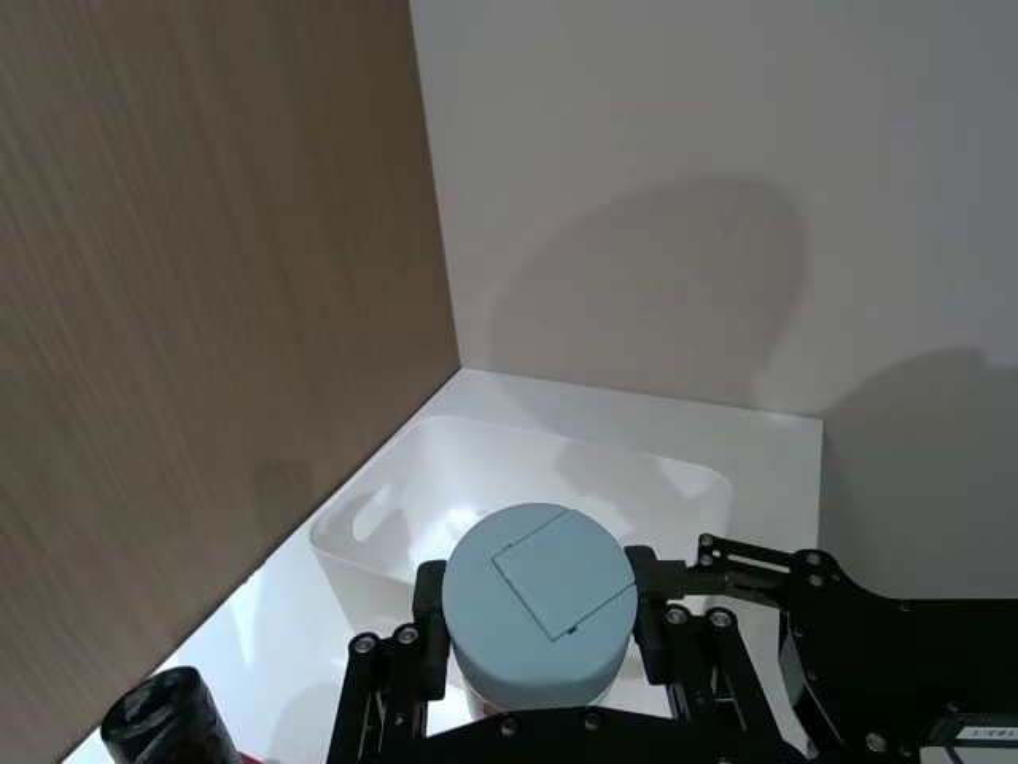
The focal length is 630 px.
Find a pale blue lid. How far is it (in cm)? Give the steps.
Location: (538, 592)
Edge pixels: (444, 607), (635, 607)
Size in the image = 635 - 444 = 191 px
Physical size ≈ 5.0 cm
Distance from the camera = focal length · physical size / size in the image = 630 · 5.0 / 191 = 16.5 cm
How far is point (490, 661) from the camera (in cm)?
15.8
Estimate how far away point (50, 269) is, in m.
0.411
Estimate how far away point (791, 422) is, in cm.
76.7
